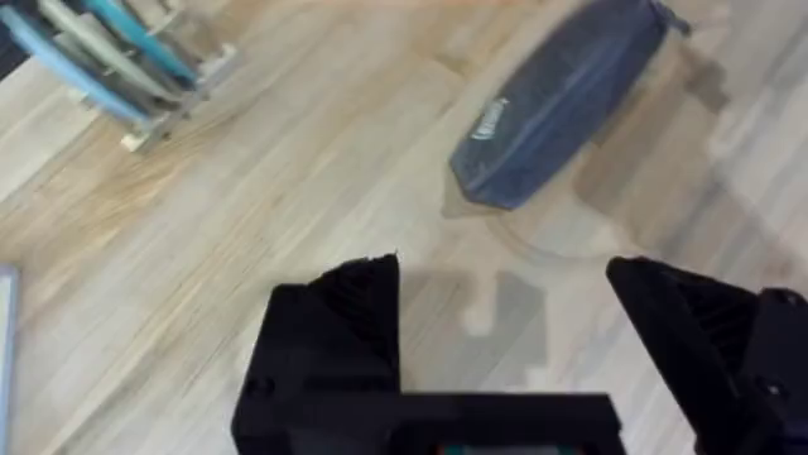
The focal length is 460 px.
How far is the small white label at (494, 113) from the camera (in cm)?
39.0
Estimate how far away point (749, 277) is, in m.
0.419
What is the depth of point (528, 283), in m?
0.405
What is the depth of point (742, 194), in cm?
43.6
